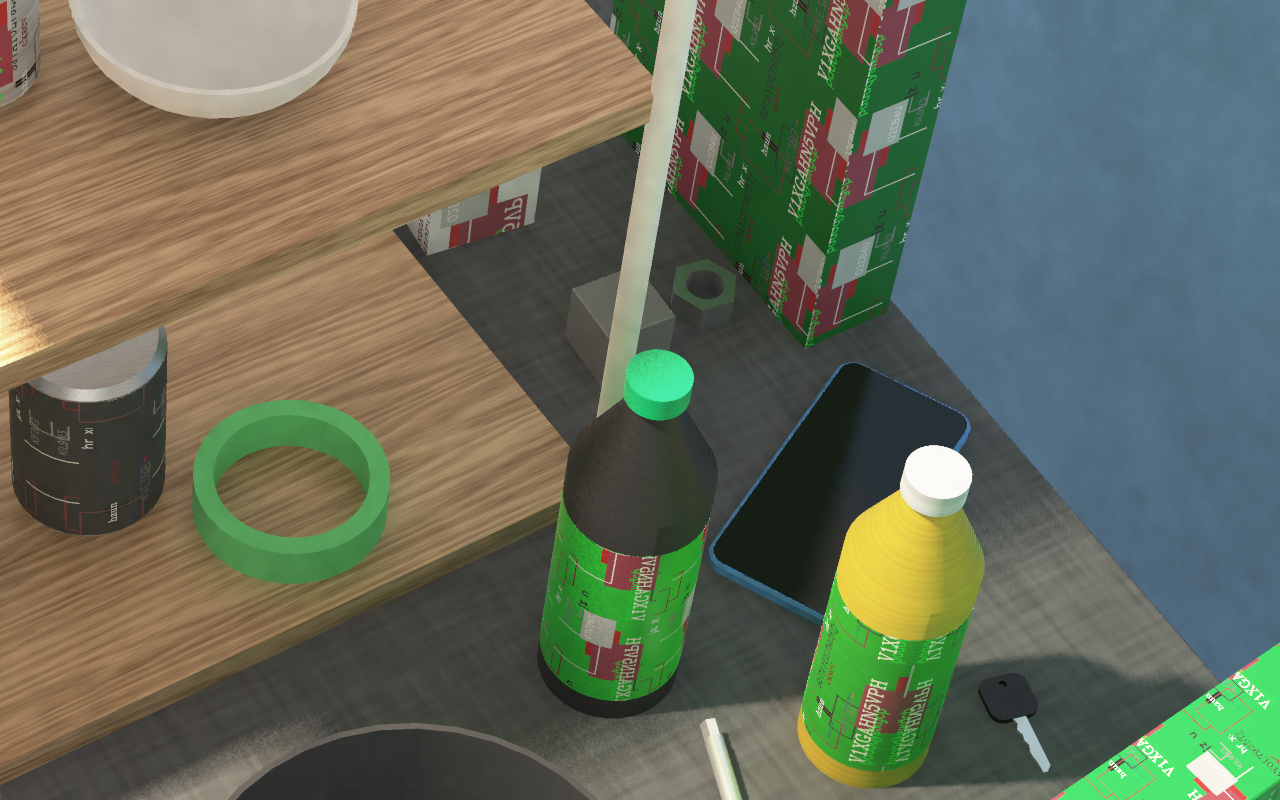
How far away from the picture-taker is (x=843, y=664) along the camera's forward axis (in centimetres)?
161.0

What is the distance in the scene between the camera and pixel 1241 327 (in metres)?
2.025

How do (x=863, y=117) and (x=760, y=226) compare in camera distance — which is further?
(x=760, y=226)

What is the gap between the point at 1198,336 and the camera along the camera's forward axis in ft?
6.776

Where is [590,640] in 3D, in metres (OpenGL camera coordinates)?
(-0.023, -0.112, -1.635)

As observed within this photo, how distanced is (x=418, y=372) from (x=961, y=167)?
557 millimetres

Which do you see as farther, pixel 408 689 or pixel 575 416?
pixel 575 416

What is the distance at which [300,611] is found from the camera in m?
1.678

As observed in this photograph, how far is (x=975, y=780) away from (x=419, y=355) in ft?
1.180

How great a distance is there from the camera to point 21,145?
4.830ft

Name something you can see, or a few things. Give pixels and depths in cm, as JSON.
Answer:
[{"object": "phone", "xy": [828, 485], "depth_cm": 177.6}, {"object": "nut", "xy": [708, 283], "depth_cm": 185.7}]

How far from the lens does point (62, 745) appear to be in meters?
1.623

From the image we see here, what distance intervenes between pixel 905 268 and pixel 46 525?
2.633 feet

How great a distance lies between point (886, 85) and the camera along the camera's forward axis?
67.09 inches

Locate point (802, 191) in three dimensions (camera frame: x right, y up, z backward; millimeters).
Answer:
(83, 106, -1783)

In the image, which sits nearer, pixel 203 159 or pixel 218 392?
pixel 203 159

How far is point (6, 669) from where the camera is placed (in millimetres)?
1637

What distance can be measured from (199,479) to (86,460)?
0.069 metres
